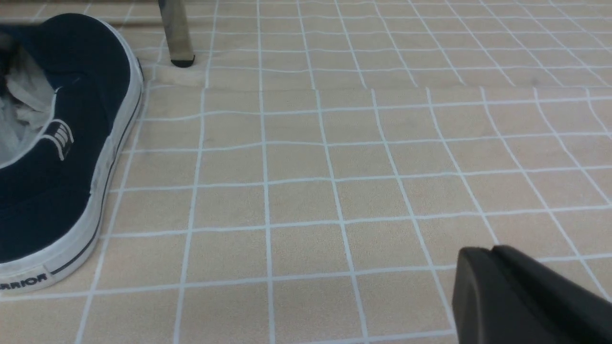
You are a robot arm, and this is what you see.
<question>So which is further, the spot at (409, 80) or the spot at (233, 247)?</question>
<answer>the spot at (409, 80)</answer>
<question>Between the spot at (180, 187) and the spot at (338, 123), how far is it?</question>
<answer>13.8 centimetres</answer>
<question>Would the spot at (426, 202) be more than 20 centimetres from the camera in this shot? (yes/no)</question>
<answer>yes</answer>
<question>Please report the distance between the lens and the spot at (338, 123).</question>
<answer>35.7 centimetres</answer>
